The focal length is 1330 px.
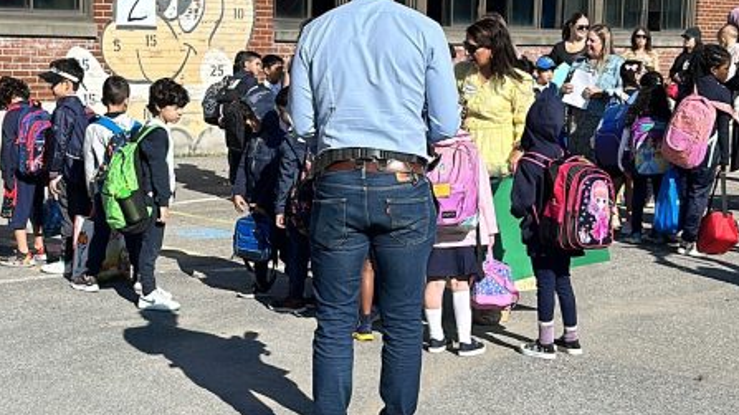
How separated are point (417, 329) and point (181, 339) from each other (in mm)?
2527

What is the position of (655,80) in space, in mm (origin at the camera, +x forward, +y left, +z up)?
(11262, -2373, 1060)

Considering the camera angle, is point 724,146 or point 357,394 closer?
point 357,394

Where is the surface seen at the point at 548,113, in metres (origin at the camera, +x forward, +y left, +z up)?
(7.22, -0.95, 0.51)

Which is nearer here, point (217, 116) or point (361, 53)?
point (361, 53)

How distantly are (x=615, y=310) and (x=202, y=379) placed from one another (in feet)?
10.0

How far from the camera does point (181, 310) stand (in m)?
8.06

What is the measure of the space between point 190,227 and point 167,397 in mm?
5390

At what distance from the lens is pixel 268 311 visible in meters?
8.15

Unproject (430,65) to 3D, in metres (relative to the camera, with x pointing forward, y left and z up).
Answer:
(5.12, -0.23, 0.54)

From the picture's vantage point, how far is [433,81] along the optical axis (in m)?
5.13

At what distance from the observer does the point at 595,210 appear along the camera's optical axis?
6.73 meters

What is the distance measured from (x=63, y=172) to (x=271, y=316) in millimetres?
1915

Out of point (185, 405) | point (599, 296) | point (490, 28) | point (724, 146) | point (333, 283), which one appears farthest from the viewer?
point (724, 146)

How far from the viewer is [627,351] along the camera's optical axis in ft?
23.9

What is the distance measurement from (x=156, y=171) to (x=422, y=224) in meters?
3.27

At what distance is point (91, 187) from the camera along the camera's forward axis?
829 cm

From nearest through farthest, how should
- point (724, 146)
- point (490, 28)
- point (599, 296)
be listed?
1. point (490, 28)
2. point (599, 296)
3. point (724, 146)

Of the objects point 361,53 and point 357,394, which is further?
point 357,394

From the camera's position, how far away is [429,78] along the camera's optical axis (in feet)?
16.8

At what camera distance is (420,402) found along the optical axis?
241 inches

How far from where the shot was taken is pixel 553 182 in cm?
683

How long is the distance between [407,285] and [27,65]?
10690 millimetres
